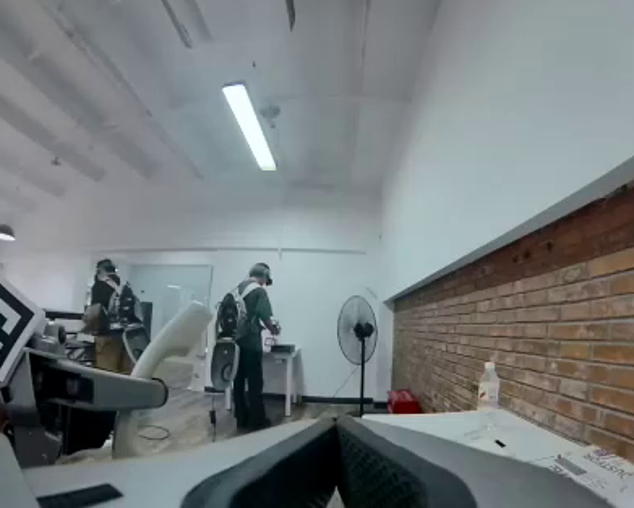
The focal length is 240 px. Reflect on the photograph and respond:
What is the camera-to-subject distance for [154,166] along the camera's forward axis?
142.86 inches

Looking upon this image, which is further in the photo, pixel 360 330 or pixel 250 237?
pixel 250 237

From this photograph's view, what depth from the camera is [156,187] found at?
417.6cm

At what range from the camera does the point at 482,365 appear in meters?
0.945

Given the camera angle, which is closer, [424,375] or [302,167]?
[424,375]

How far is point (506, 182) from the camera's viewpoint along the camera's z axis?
0.733m

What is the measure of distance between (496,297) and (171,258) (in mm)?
4358

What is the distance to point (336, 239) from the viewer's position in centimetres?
354.4

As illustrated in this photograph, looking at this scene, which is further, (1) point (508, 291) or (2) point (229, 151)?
(2) point (229, 151)

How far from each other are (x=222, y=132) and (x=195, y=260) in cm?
195.8

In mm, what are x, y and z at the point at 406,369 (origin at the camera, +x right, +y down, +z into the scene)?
(898, 1143, 2182)

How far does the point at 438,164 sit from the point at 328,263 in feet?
7.296

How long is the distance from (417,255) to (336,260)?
176.3 cm

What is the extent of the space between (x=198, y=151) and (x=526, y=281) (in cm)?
387.1

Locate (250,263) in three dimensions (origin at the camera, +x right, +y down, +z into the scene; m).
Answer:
(-0.982, 0.129, 3.598)

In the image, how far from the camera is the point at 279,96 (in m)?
2.341

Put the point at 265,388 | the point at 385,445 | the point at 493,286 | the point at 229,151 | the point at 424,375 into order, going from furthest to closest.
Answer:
the point at 229,151
the point at 265,388
the point at 424,375
the point at 493,286
the point at 385,445

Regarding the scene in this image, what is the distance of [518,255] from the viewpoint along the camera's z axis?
0.817 m

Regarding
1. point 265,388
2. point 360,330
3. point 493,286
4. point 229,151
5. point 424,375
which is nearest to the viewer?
point 493,286

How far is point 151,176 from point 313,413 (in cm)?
450.8

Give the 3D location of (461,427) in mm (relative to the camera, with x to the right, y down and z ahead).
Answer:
(487, 572, 613)

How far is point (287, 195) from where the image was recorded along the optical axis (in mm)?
3836

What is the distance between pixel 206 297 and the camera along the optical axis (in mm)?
3556
